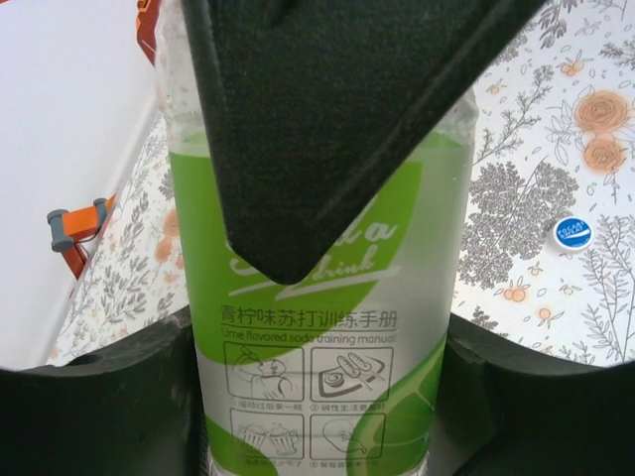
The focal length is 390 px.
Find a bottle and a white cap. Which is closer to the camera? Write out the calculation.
Bottle: at (320, 367), depth ≈ 7.8 cm
White cap: at (571, 233), depth ≈ 32.2 cm
Comparison: 7.8 < 32.2
Answer: bottle
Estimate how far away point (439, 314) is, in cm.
8.1
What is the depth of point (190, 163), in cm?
6.9
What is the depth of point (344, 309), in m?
0.073
